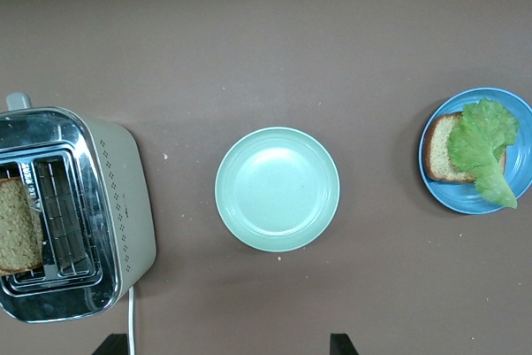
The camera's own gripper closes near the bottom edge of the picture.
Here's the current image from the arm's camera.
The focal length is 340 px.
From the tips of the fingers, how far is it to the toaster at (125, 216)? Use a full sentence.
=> From the fingertips, the distance to the toaster at (125, 216) comes to 12.7 inches.
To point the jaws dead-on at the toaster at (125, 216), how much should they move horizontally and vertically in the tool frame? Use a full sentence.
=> To center the toaster at (125, 216) on the tool axis, the gripper moves 6.0 inches left and 1.2 inches up.
